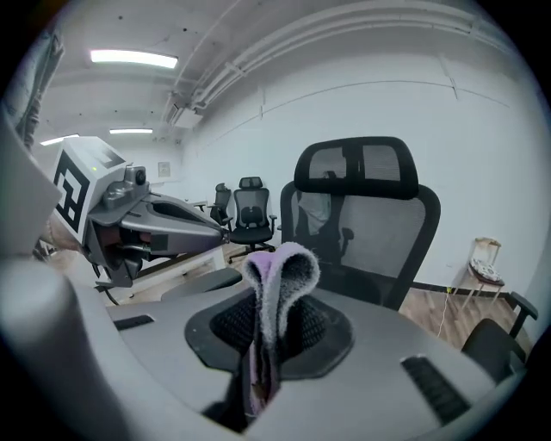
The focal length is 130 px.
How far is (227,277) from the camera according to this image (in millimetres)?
355

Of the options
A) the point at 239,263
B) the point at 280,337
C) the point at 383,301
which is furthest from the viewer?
the point at 239,263

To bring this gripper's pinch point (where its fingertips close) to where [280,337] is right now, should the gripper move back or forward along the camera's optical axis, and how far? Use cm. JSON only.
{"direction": "back", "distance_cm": 3.1}

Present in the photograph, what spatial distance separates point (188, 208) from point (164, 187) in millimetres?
5953

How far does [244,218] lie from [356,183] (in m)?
1.734

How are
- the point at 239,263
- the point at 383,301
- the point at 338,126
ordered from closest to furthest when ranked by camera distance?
the point at 383,301 < the point at 338,126 < the point at 239,263

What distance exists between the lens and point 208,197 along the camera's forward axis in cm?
325.9

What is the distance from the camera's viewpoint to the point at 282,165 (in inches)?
67.29

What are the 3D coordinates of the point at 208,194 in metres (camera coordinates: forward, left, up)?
(3.218, 1.802, 0.649)

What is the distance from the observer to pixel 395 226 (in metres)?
0.280

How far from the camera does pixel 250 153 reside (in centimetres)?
204.6

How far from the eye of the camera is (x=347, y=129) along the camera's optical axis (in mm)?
1108

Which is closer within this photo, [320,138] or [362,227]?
[362,227]

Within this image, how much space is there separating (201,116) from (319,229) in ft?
13.027

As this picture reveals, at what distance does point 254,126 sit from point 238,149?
1.742 feet

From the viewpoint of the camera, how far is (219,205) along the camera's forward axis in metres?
2.360

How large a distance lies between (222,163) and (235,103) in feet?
4.254

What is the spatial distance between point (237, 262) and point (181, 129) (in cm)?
519.2

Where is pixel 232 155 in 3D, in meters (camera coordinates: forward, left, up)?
(2.352, 0.869, 1.255)

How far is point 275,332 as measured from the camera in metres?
0.076

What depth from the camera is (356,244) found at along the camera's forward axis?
0.349m

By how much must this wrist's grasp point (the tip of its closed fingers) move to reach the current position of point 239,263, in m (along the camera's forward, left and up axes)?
(1.619, 0.498, -0.581)

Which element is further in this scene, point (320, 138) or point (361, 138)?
point (320, 138)

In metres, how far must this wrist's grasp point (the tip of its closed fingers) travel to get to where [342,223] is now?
0.356

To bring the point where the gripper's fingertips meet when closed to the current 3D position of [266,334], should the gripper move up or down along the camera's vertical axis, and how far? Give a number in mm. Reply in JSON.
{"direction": "down", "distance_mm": 30}

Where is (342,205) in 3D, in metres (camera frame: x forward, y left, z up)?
(0.390, -0.217, 0.042)
